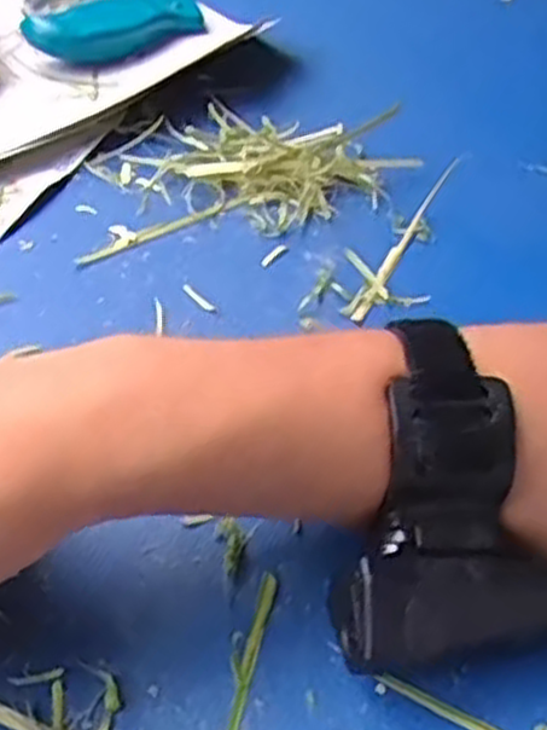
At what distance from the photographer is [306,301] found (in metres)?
0.41

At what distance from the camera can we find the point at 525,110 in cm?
55.5

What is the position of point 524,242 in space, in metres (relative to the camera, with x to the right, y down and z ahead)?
(0.117, -0.057, 0.456)

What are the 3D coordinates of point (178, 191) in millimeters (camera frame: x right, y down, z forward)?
(-47, -84, 454)

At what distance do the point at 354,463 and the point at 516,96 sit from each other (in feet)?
1.26

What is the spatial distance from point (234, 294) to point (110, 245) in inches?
2.54

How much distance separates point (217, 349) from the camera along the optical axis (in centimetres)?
28.0

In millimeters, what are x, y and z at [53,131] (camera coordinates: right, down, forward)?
(-113, -119, 473)

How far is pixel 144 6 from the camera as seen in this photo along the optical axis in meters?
0.54

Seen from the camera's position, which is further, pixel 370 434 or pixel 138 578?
pixel 138 578

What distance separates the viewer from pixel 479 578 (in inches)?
10.92

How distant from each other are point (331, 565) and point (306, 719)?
2.16 inches

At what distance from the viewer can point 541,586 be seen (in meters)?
0.28

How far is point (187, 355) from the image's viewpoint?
0.27 metres

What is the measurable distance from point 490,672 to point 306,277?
7.68 inches

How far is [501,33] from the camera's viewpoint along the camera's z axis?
2.106 feet

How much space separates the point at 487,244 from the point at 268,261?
0.346 feet

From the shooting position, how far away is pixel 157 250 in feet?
1.40

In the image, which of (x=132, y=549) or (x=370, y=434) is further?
(x=132, y=549)

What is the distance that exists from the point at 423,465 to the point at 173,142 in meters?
0.28
